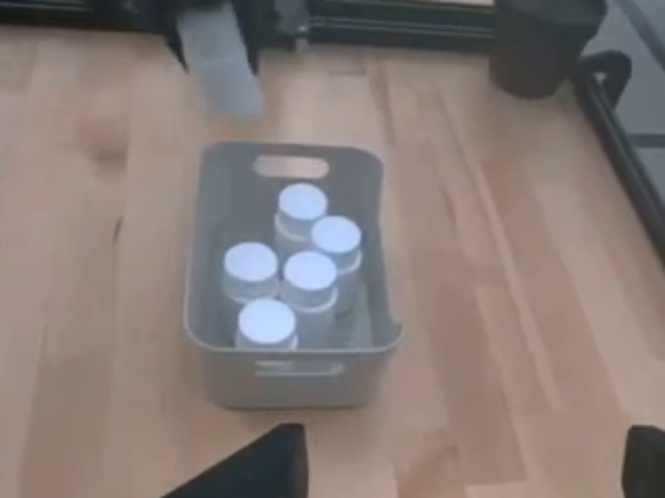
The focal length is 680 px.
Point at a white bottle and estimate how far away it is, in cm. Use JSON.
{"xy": [307, 269], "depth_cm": 45.9}
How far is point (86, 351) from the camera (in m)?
0.478
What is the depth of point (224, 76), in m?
0.412
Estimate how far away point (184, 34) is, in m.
0.397
